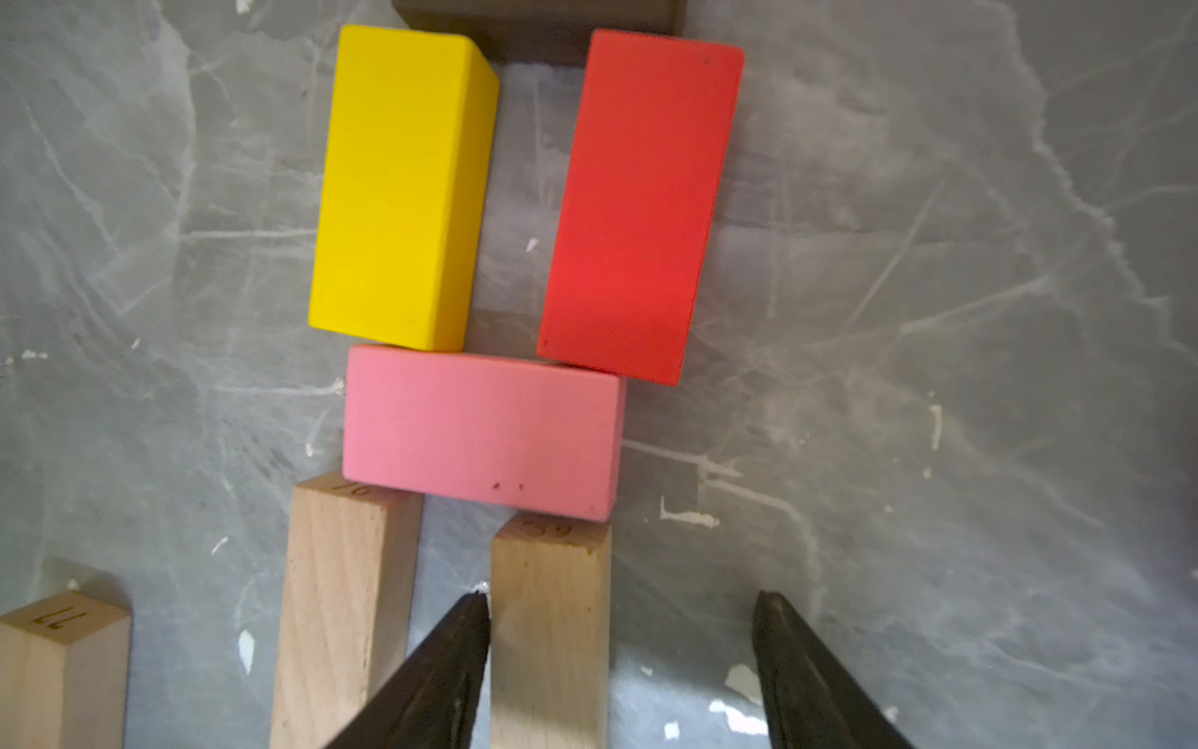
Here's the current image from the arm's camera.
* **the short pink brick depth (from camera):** 0.087 m.
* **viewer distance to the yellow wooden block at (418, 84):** 0.083 m.
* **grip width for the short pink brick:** 0.028 m.
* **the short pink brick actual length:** 0.059 m.
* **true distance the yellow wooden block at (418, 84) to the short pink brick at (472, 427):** 0.064 m.
